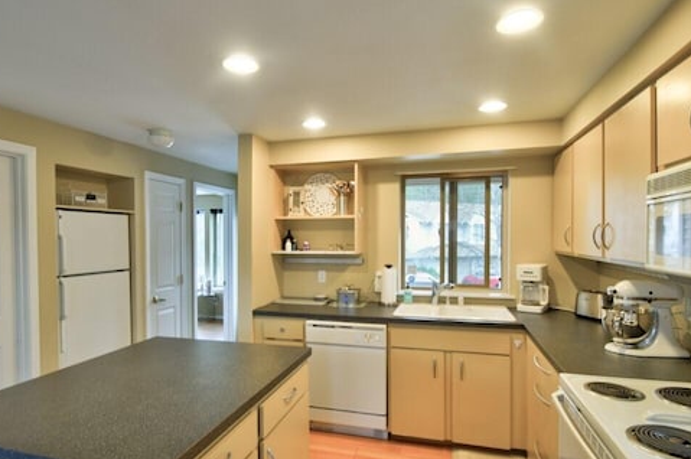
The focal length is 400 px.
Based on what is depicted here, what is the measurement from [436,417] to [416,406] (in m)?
0.15

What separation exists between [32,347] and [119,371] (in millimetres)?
1458

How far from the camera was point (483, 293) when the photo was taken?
3333 millimetres

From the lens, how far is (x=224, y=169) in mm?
4940

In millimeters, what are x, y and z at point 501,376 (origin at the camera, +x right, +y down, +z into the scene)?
(1032, 980, 2689)

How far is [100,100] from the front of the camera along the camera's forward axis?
2.32 m

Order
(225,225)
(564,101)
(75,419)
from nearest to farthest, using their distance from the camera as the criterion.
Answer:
(75,419)
(564,101)
(225,225)

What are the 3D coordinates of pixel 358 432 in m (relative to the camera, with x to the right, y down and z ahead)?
(0.09, 1.53, 2.97)

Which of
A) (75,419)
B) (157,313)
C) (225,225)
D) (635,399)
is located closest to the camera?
(75,419)

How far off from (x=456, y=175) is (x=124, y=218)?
9.66ft

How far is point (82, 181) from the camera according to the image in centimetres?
331

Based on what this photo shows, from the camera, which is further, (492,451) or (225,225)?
(225,225)

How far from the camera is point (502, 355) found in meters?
2.69

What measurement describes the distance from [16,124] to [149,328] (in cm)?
202

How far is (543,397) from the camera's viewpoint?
2107mm

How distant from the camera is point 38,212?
263cm

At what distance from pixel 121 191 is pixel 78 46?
2131 mm

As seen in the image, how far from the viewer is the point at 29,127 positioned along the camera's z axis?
2577mm

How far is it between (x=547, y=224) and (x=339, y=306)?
1.79m

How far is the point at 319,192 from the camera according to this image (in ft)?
11.6

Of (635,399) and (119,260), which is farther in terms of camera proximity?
(119,260)

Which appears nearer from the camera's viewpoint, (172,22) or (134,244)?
(172,22)

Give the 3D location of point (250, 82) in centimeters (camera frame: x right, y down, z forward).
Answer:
(-51, -78, 209)
